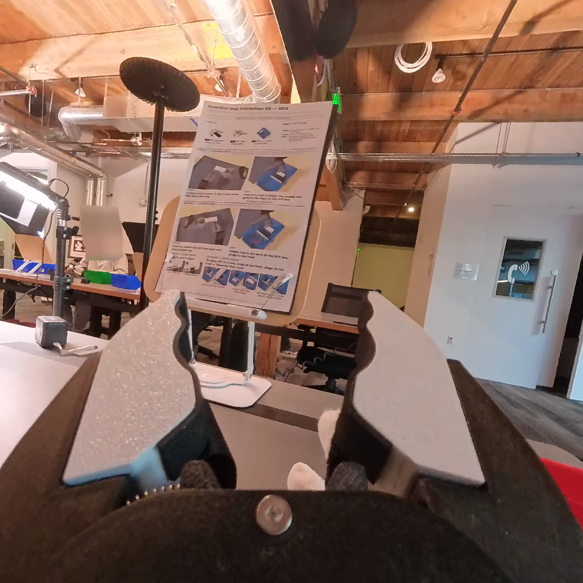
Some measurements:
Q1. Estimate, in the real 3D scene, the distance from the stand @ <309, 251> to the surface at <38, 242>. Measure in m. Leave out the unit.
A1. 2.86

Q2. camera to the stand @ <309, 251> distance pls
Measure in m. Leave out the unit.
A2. 0.53

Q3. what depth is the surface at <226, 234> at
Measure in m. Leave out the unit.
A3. 0.58

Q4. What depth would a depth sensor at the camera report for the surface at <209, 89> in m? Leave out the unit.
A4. 3.89

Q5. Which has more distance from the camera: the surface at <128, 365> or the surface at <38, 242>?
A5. surface at <38, 242>

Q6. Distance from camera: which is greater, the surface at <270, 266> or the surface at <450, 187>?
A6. surface at <450, 187>

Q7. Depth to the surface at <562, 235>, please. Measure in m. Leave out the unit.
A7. 4.12

